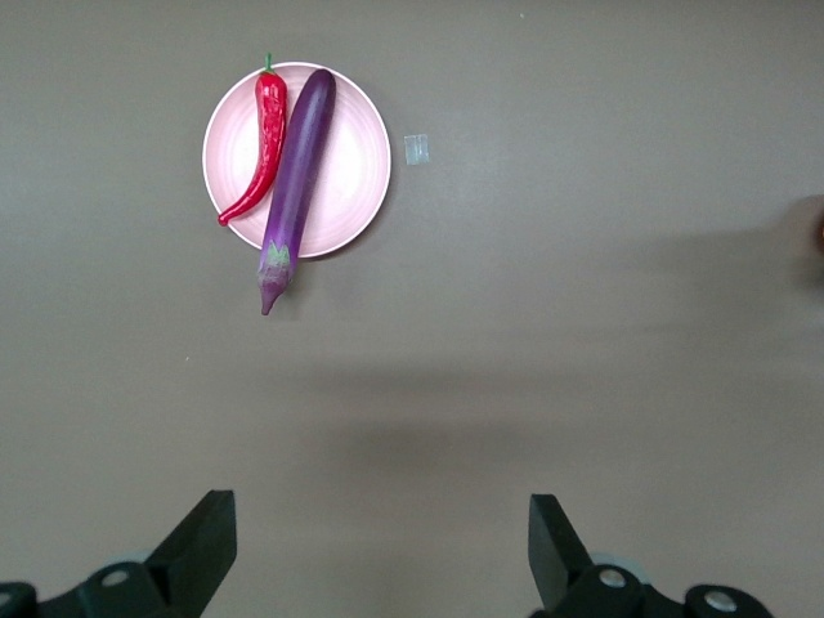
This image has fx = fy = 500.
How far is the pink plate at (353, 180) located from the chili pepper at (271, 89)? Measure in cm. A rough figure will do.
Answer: 12 centimetres
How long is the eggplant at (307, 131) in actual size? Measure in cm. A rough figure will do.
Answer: 25 centimetres
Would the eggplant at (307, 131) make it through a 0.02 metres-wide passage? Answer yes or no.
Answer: No
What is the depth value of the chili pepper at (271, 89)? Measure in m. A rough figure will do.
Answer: 0.50 metres
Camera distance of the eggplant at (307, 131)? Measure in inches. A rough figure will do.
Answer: 20 inches
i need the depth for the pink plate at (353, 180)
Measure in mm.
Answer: 535 millimetres
